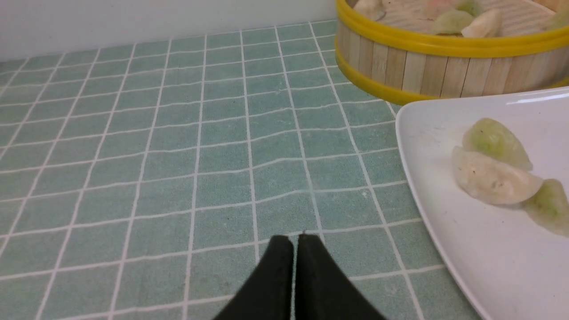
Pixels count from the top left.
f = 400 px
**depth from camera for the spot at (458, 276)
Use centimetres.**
24.0 cm from the camera.

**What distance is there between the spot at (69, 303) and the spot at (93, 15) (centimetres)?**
Straight line: 38.1 cm.

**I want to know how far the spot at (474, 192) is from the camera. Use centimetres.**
Somewhere near 29.8 cm.

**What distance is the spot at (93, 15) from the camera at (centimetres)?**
About 50.1 cm from the camera.

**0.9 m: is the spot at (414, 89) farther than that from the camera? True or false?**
false

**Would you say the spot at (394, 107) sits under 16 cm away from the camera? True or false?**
false

